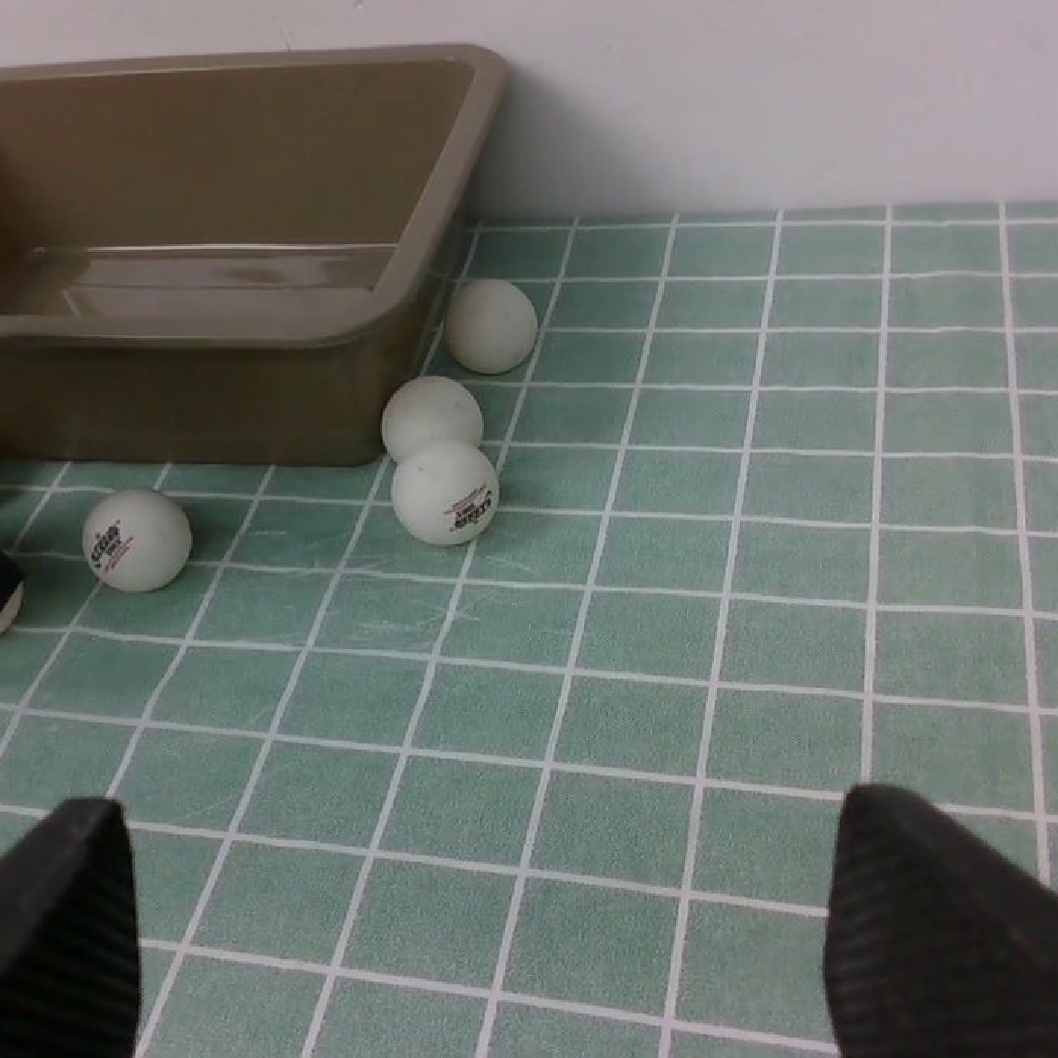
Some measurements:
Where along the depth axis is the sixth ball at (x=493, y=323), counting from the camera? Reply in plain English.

578 mm, roughly.

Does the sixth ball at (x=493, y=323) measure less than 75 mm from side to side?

yes

